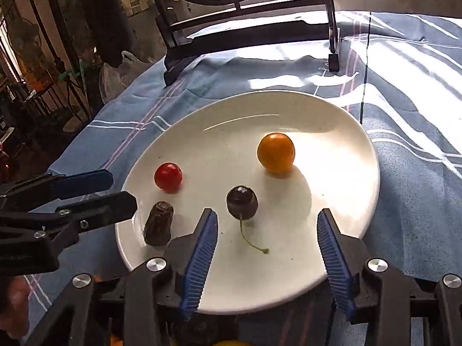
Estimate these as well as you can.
- Judging by true size rather than image size, which is smaller: the dark cherry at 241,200 or the orange fruit at 276,148? Return JSON.
- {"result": "dark cherry"}
- Is the white plate at 215,142 farther from or closer to the camera than the dark cherry? State which. Return JSON.
- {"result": "farther"}
- In the image, to move the dark cherry to the white plate at 215,142, is the direction down or up? Return JSON.
- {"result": "up"}
